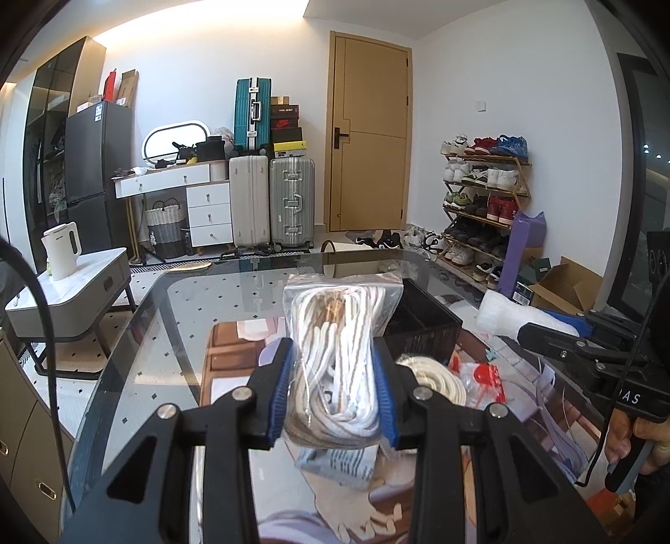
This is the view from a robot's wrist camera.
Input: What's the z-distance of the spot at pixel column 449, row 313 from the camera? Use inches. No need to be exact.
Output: 11 in.
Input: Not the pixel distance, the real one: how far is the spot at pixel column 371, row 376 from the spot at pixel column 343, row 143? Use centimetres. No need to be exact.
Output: 253 cm.
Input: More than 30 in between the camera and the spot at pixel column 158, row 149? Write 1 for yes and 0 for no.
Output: 1
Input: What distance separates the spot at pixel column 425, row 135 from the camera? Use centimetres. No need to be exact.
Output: 217 cm.
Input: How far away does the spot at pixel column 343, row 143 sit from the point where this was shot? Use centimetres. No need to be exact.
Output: 224 cm.
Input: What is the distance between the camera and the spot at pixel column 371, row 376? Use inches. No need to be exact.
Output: 4 in.
